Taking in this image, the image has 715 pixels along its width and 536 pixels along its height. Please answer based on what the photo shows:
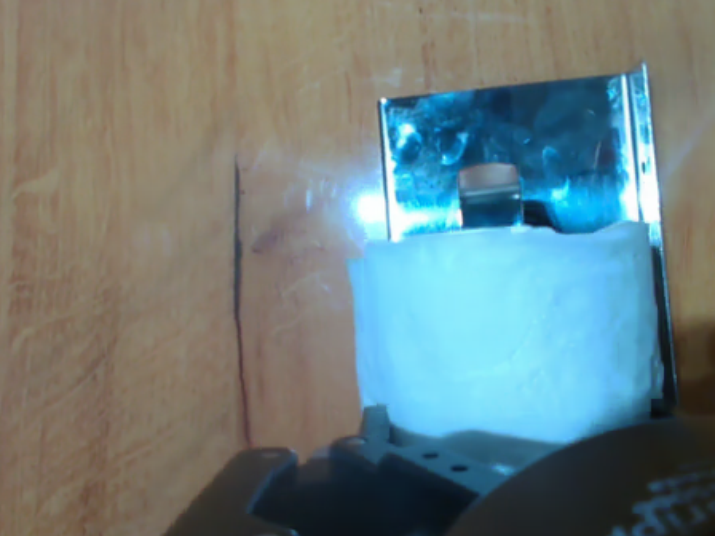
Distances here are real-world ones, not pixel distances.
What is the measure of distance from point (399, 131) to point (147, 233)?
0.384 feet

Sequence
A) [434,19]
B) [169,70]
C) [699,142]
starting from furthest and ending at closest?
[169,70]
[434,19]
[699,142]

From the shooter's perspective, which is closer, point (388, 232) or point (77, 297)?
point (388, 232)

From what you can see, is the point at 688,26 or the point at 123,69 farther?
the point at 123,69

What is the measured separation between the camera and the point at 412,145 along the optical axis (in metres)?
0.287

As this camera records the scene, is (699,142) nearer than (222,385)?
Yes

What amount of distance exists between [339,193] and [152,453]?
0.136 metres

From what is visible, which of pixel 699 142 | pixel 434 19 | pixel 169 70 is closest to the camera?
pixel 699 142

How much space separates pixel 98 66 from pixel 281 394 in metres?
0.163

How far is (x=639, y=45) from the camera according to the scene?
27.2 cm

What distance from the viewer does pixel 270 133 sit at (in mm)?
304

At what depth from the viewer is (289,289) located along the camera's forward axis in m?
0.302

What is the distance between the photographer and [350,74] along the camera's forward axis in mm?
297

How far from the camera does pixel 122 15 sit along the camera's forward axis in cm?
31.9

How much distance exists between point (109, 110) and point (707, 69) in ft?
0.805

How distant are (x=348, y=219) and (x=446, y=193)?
42 millimetres

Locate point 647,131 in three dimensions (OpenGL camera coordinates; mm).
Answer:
(110, 52, -268)

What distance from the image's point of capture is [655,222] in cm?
26.6

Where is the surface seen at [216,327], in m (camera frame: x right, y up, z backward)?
(-0.059, -0.025, -0.308)

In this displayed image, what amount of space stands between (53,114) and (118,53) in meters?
0.040

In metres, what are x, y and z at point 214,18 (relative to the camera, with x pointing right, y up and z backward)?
(-0.060, 0.106, -0.310)

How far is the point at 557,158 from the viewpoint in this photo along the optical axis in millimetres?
274

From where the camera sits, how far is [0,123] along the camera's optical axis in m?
0.332
